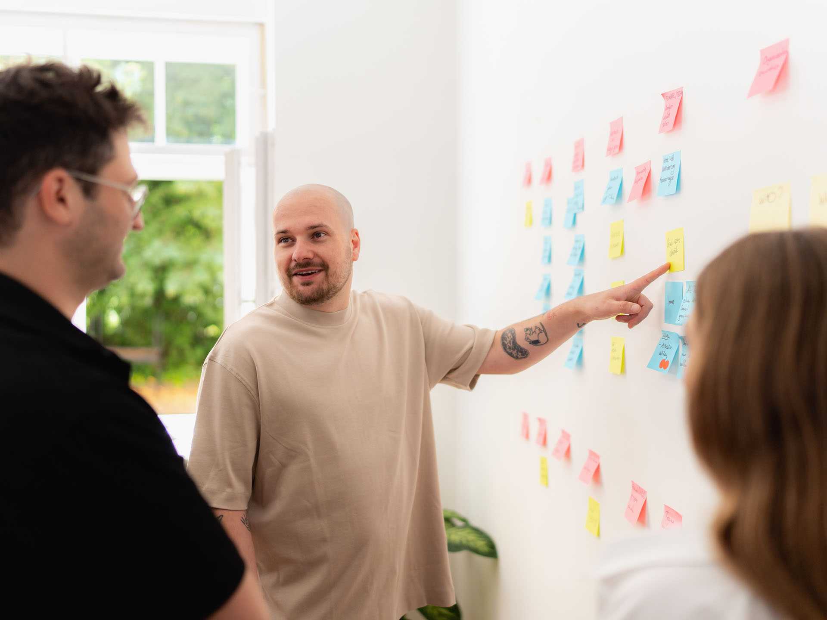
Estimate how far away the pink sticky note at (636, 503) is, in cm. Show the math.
Edges: (634, 481), (631, 524)
Physical size ≈ 9.0 cm
Size in pixels = √((634 − 631)² + (524 − 481)²) = 43 px
Focal length ≈ 680 px
Distance = focal length × physical size / size in pixels = 680 × 9.0 / 43 = 142.3 cm
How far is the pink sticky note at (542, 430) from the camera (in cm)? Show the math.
Edges: (542, 418), (541, 447)
Physical size ≈ 8.4 cm
Size in pixels = √((542 − 541)² + (447 − 418)²) = 29 px
Distance = focal length × physical size / size in pixels = 680 × 8.4 / 29 = 197.0 cm
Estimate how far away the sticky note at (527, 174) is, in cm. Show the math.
Edges: (528, 161), (526, 187)
Physical size ≈ 7.7 cm
Size in pixels = √((528 − 526)² + (187 − 161)²) = 26 px
Distance = focal length × physical size / size in pixels = 680 × 7.7 / 26 = 201.4 cm
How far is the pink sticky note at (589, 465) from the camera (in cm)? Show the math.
Edges: (589, 450), (589, 484)
Physical size ≈ 8.3 cm
Size in pixels = 484 − 450 = 34 px
Distance = focal length × physical size / size in pixels = 680 × 8.3 / 34 = 166.0 cm
